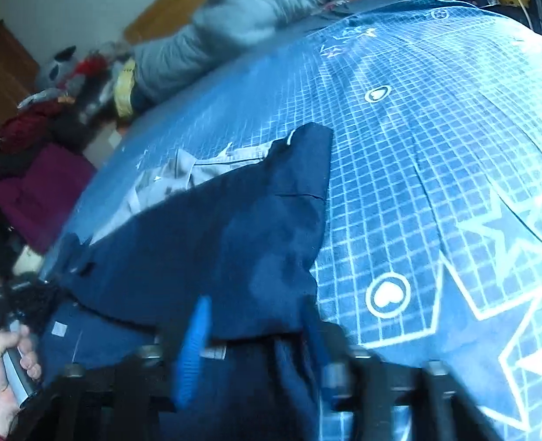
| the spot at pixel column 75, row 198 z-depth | 1137 mm |
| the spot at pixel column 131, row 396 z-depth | 55 mm |
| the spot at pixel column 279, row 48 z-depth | 647 mm |
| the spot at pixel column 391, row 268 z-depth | 155 mm |
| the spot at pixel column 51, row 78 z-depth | 1292 mm |
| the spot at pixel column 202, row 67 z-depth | 954 mm |
